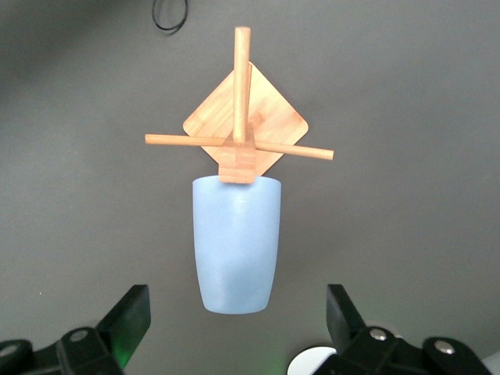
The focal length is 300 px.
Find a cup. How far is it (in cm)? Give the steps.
Pixel: (235, 215)
Endpoints: (194, 244), (277, 245)
Apparent size = √((277 - 194)² + (245 - 244)²) = 83 px
Actual size ≈ 6.9 cm
Depth = focal length · actual size / apparent size = 300 · 6.9 / 83 = 24.9 cm
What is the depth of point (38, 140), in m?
0.530
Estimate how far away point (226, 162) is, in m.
0.205
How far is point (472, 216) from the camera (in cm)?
58.0
